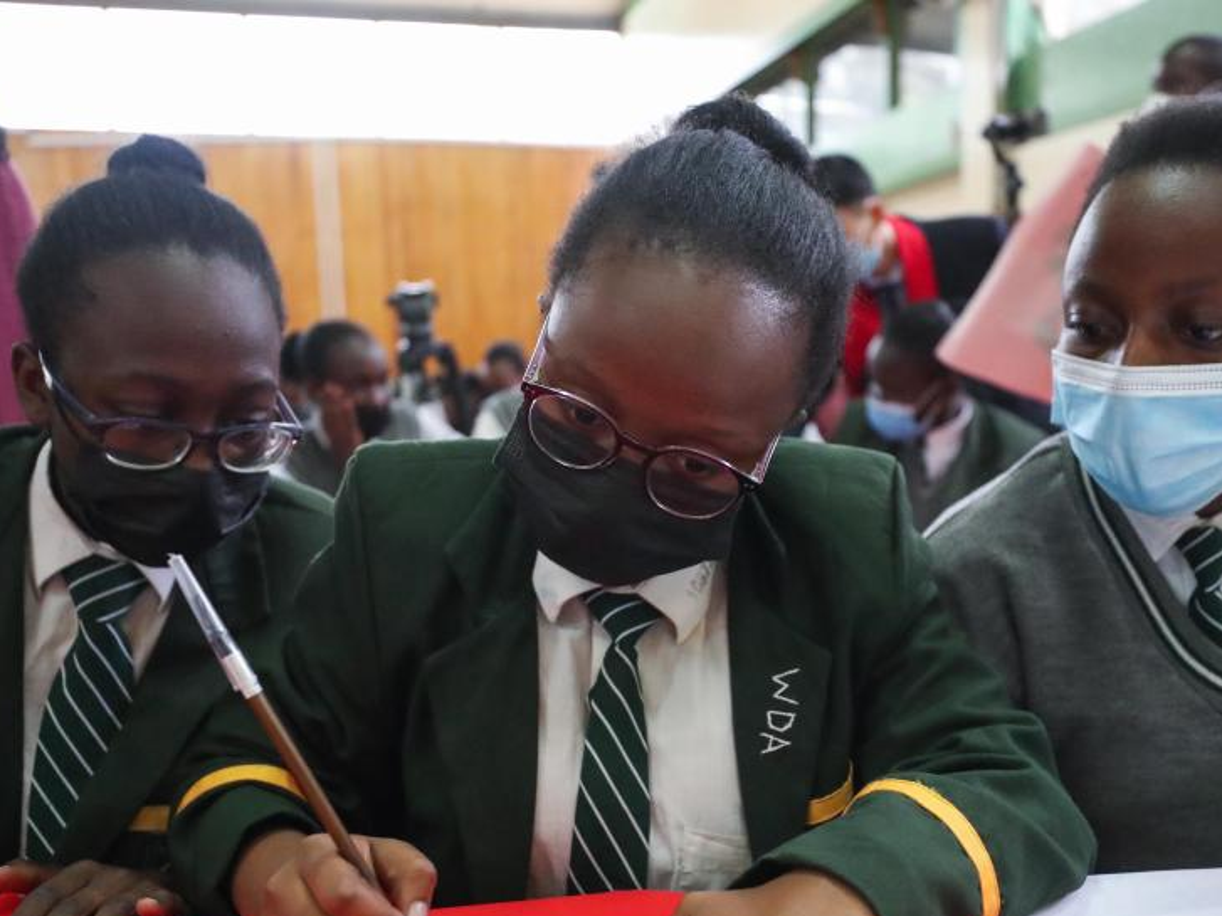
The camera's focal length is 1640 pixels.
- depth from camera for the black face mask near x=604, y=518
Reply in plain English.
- The depth at the black face mask near x=604, y=518 is 33.2 inches.
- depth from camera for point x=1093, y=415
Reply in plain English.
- The depth at point x=1093, y=415 is 40.4 inches.
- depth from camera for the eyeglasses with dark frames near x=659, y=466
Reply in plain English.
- The depth at the eyeglasses with dark frames near x=659, y=466 is 33.0 inches.
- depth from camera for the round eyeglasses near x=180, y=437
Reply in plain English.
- The depth at the round eyeglasses near x=180, y=437 is 38.3 inches.
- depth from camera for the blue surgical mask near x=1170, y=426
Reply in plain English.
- The depth at the blue surgical mask near x=1170, y=426 is 39.7 inches.
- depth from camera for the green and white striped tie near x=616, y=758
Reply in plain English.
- The depth at the green and white striped tie near x=616, y=758 is 34.3 inches.
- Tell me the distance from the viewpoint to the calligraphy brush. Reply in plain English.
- The depth of the calligraphy brush is 29.0 inches.
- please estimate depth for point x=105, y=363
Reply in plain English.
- From the lens, point x=105, y=363 is about 38.4 inches away.
